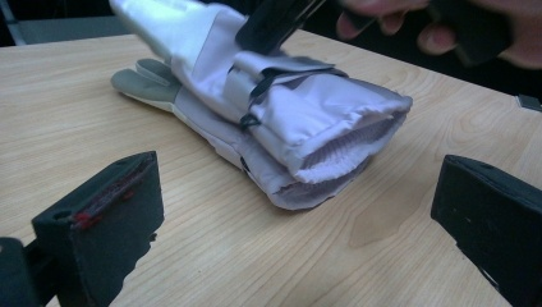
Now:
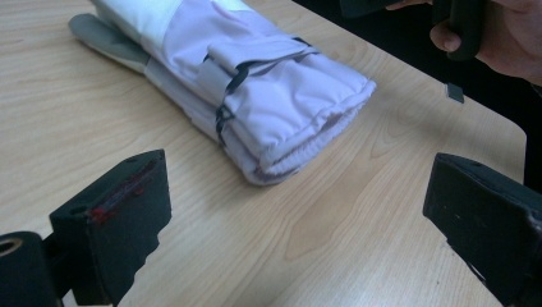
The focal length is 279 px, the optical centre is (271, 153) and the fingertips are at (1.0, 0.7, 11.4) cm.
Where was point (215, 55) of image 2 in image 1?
[240, 64]
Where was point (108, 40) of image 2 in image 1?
[141, 86]
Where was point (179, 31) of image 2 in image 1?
[211, 53]
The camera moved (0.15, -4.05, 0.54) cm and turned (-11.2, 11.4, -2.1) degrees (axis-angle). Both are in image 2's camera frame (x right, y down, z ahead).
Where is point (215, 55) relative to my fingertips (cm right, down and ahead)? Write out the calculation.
In image 1: (240, 64)
Lens distortion: small
With the camera's turn undone = (240, 64) rotated by (11.2, -11.4, 2.1) degrees = (181, -9)
Disparity in y = -9 - 55 = -64 px
Pixels from centre = -9 - 153 = -162 px
Depth = (focal length * move down - pixels from centre * move ahead) / disparity = (279 * (-4.05) - (-162) * 0.54) / (-64) = (-1129.95 - (-87.48)) / (-64) = -1042.47 / (-64) = 16.3 cm
Right of the camera = (x - centre x) * depth / focal length = (215 - 271) * 16.3 / 279 = -3.3 cm
Down from the camera = (y - centre y) * depth / focal length = (55 - 153) * 16.3 / 279 = -5.7 cm
Offset = (right, down, depth) - fingertips = (-3.3, -5.7, 16.3) - (1.0, 0.7, 11.4) = (-4.3, -6.4, 4.9) cm
Between the fingers? no
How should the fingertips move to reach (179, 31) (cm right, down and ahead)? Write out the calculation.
In image 1: (211, 53)
Lens distortion: small
With the camera's turn undone = (211, 53) rotated by (11.2, -11.4, 2.1) degrees = (145, -28)
Disparity in y = -28 - 31 = -59 px
Pixels from centre = -28 - 153 = -181 px
Depth = (focal length * move down - pixels from centre * move ahead) / disparity = (279 * (-4.05) - (-181) * 0.54) / (-59) = (-1129.95 - (-97.74)) / (-59) = -1032.21 / (-59) = 17.5 cm
Right of the camera ≈ -5.8 cm
Down from the camera ≈ -7.8 cm
Offset = (right, down, depth) - fingertips = (-5.8, -7.8, 17.5) - (1.0, 0.7, 11.4) = (-6.8, -8.5, 6.1) cm
Between the fingers? no
